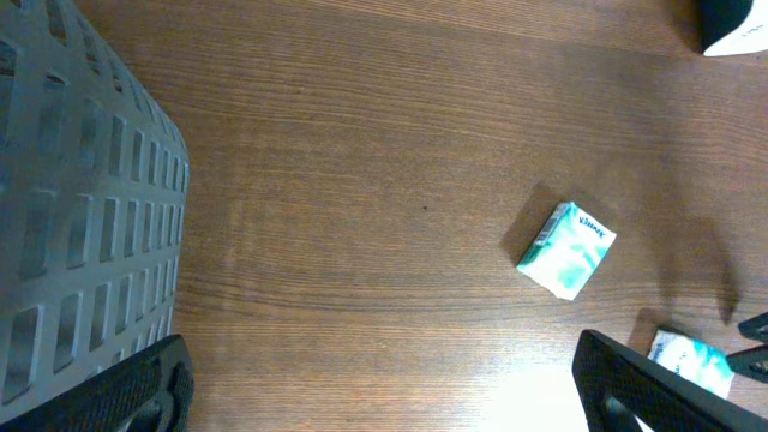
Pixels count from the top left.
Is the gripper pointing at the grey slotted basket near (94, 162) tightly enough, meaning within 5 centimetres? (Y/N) N
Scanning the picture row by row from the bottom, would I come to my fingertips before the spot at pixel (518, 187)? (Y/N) Y
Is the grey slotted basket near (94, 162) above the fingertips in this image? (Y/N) Y
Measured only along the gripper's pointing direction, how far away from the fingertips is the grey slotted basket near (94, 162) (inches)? 2.8
